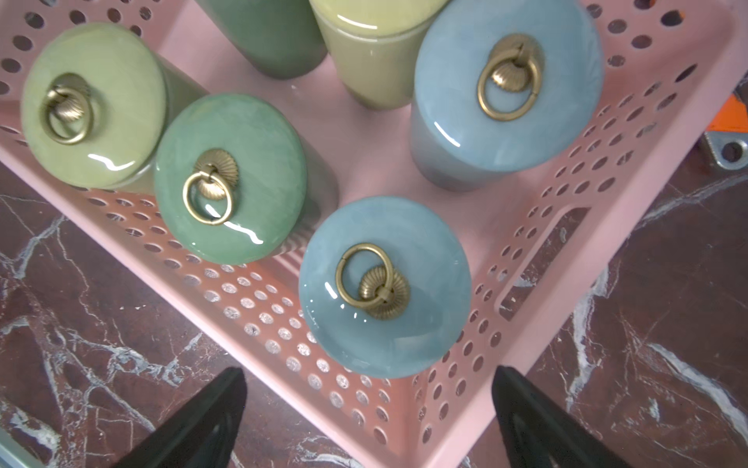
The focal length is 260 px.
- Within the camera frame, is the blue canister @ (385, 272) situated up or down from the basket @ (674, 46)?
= down
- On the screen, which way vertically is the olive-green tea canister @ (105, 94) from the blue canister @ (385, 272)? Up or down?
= up
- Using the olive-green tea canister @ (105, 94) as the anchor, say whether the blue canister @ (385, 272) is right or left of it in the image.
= right
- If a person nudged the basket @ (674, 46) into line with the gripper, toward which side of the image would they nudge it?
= left
